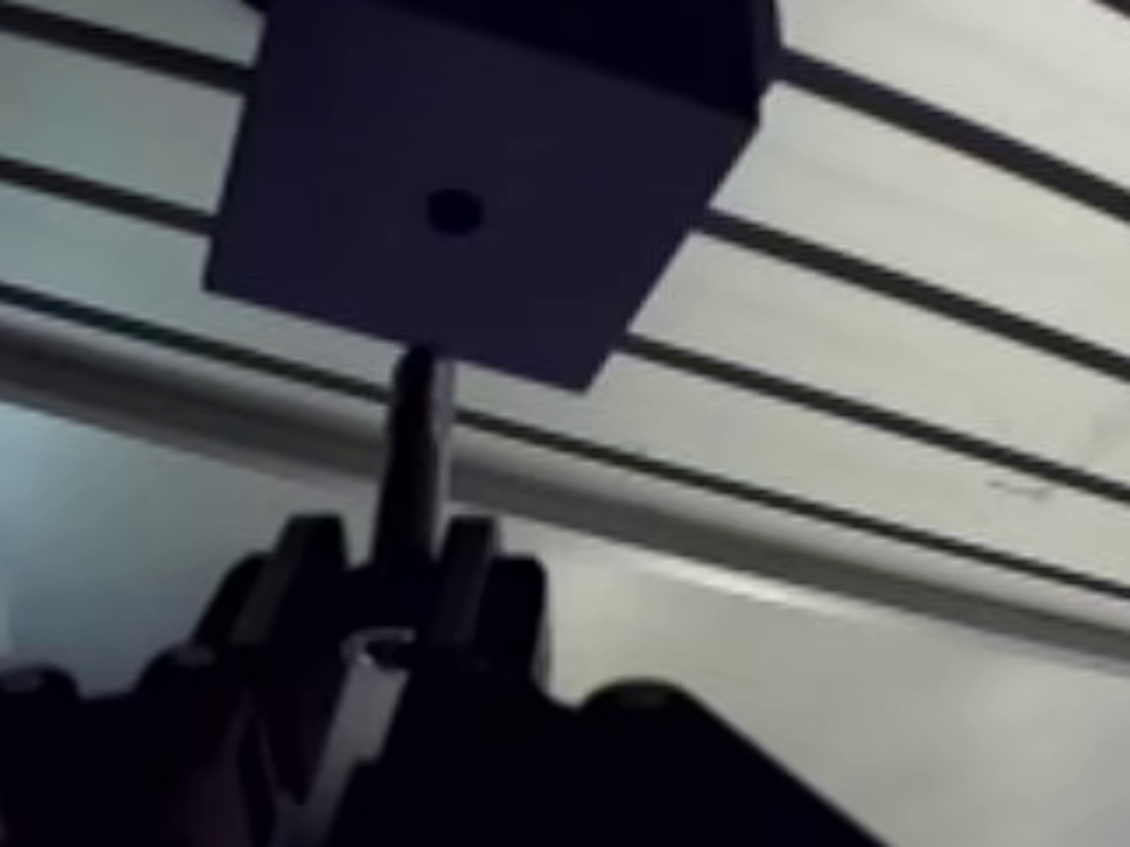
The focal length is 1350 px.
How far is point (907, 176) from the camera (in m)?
0.297
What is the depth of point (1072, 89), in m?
0.272
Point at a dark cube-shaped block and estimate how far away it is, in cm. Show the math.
Location: (512, 71)
Opposite edges: (267, 17), (739, 147)
Span in pixels = sqrt((739 - 267)**2 + (147 - 17)**2) = 490 px
Real span ~ 7.3 cm
Depth = focal length * real span / span in pixels = 1350 * 7.3 / 490 = 20.1 cm
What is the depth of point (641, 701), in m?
0.129
